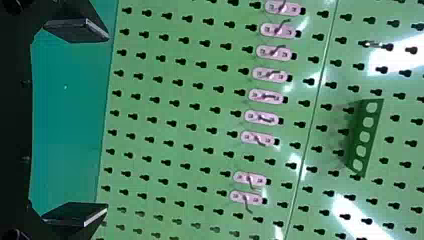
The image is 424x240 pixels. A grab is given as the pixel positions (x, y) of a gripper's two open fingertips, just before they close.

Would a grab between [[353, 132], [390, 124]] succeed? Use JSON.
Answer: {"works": true}

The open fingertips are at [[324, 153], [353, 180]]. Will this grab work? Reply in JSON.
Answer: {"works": false, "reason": "slips"}

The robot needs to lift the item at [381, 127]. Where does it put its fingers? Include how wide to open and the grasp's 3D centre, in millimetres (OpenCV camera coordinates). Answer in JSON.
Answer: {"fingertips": [[354, 126], [382, 155]], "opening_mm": 84, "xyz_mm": [324, 39, 445]}

